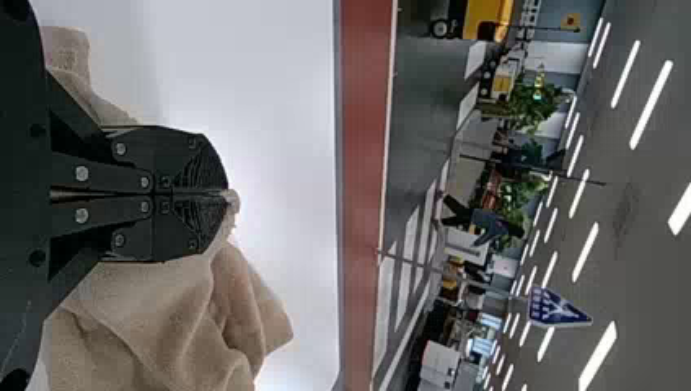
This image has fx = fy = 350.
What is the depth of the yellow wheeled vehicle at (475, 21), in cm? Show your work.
Actual span ≈ 74.5 cm
Edge pixels: (434, 21), (510, 21)
Span in pixels = 510 - 434 = 76 px
Distance = focal length * actual span / span in pixels = 350 * 74.5 / 76 = 343.1 cm
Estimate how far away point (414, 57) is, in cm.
352.4
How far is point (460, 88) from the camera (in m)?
6.15
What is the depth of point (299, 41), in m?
0.49
